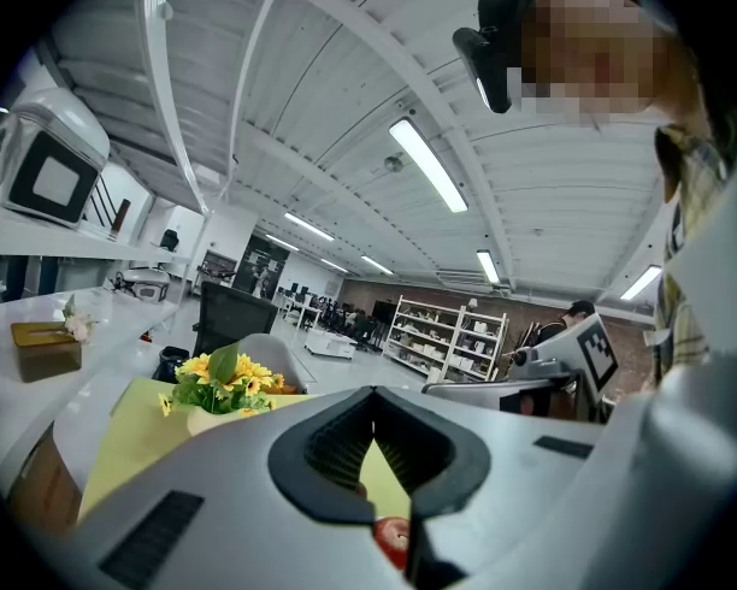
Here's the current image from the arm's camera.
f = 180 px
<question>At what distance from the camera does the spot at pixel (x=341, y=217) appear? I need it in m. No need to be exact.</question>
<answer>about 3.8 m</answer>
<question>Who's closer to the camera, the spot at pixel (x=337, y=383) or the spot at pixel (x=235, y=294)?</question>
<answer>the spot at pixel (x=235, y=294)</answer>
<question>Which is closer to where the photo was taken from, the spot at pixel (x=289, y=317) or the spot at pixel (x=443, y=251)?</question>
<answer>the spot at pixel (x=443, y=251)</answer>
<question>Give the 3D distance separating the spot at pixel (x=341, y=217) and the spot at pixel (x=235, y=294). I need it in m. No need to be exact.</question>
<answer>about 3.4 m</answer>
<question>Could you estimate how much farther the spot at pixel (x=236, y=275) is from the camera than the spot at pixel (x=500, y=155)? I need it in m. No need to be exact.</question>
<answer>about 3.1 m</answer>
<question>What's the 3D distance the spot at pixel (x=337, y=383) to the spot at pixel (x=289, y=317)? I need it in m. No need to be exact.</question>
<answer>about 3.4 m</answer>
